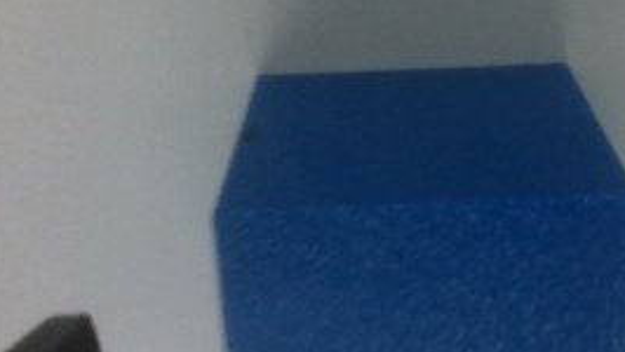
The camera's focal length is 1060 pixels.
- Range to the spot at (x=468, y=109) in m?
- About 0.15 m.
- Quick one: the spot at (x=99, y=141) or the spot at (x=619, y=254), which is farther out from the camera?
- The spot at (x=99, y=141) is the more distant one.
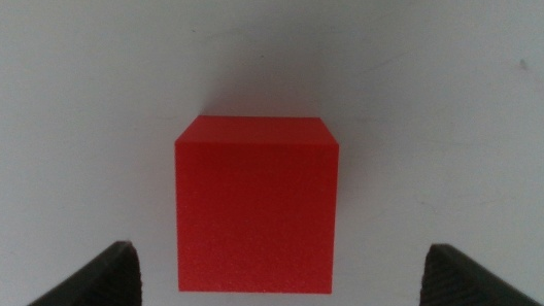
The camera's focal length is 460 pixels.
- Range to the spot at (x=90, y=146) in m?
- About 0.18 m.
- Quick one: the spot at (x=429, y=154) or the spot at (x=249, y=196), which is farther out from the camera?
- The spot at (x=429, y=154) is the more distant one.
